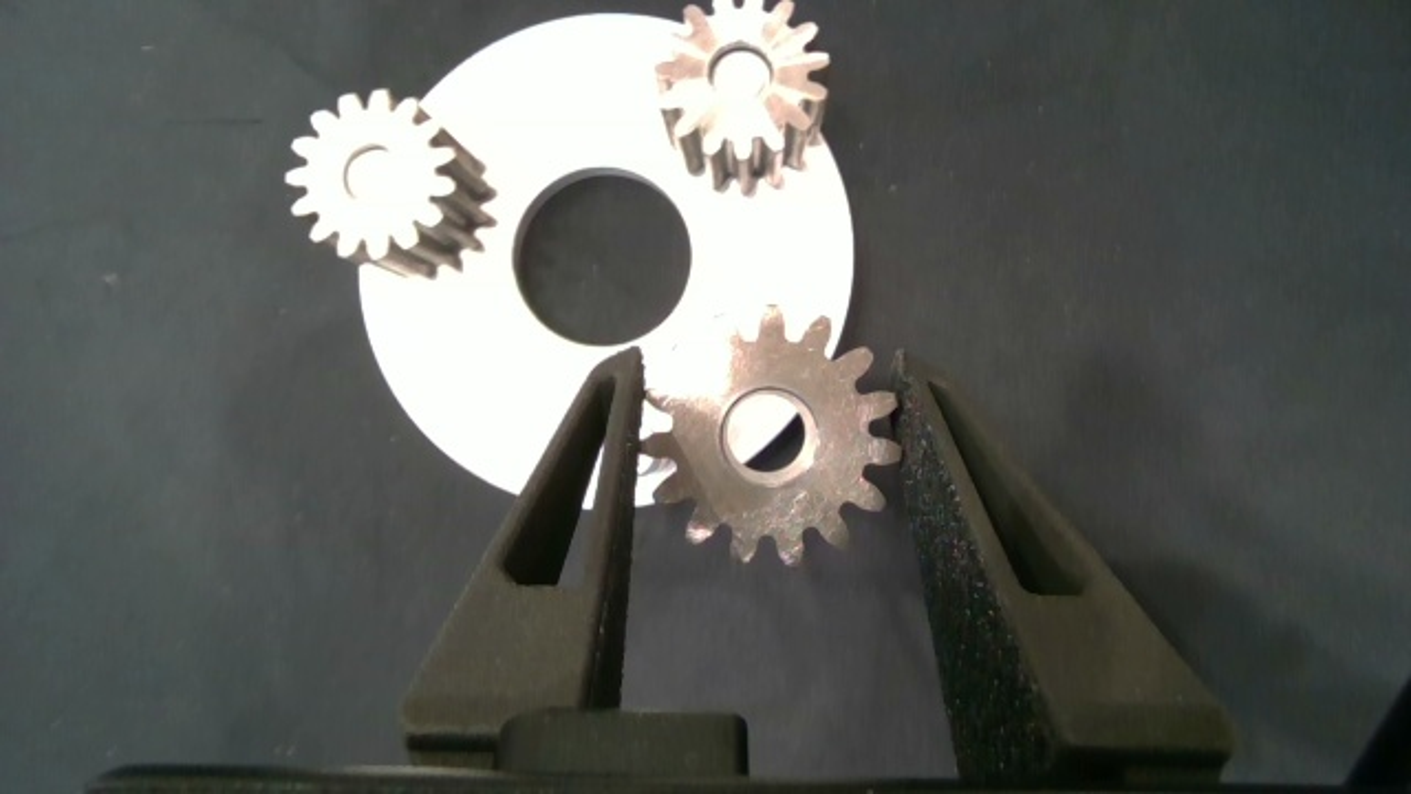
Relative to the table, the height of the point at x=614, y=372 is 3.7 inches.
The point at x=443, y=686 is 5.4 inches above the table.
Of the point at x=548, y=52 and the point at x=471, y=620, the point at x=471, y=620 is higher.
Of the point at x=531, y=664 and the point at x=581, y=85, the point at x=581, y=85 is lower.
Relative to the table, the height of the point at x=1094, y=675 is 5.3 inches.
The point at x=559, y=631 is 5.2 inches above the table.
